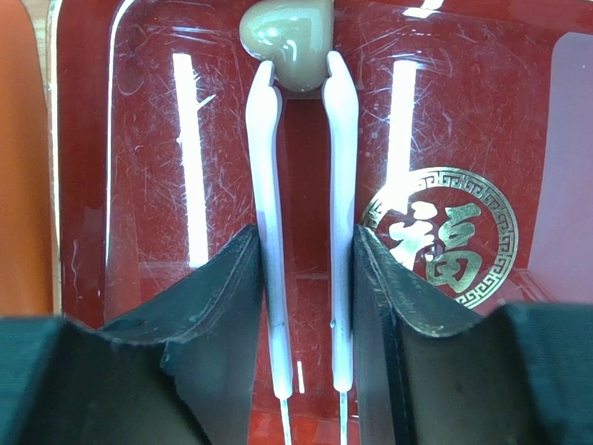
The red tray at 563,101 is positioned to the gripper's right.
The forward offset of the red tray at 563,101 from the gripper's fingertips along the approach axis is 30 millimeters.
